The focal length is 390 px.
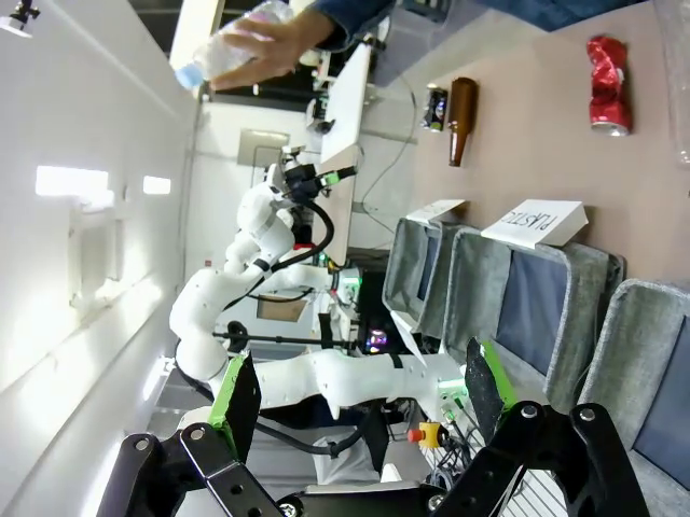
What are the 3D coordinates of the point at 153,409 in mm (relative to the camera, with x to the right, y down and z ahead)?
(-2105, 1544, 3638)

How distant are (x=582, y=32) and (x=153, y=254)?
4.426m

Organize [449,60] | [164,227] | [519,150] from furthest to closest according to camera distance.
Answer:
[164,227] > [449,60] > [519,150]

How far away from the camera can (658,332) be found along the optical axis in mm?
307

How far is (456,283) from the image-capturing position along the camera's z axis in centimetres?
62.9

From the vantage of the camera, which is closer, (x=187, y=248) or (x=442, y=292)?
(x=442, y=292)

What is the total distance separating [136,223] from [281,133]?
276.7cm

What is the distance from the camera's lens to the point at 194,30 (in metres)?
4.529

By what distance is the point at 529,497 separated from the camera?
618mm

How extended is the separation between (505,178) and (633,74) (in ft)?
1.009

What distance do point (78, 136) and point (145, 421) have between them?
2799 mm

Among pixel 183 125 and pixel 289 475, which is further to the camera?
pixel 183 125

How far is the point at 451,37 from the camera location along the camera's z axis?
8.551 feet

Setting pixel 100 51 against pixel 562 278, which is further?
pixel 100 51

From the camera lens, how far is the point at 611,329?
0.306 metres

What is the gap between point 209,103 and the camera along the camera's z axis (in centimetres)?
524.1

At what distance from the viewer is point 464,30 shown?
2.419 m

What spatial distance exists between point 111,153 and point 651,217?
3.432 m

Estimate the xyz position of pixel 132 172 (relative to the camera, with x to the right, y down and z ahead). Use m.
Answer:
(-2.052, -0.874, 3.223)

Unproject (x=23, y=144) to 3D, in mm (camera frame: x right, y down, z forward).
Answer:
(-1767, -654, 1508)

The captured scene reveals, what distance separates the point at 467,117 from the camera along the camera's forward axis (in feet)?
2.408

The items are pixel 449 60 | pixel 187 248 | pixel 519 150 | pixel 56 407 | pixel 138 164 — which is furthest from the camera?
pixel 187 248

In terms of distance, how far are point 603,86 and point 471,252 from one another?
33.6cm
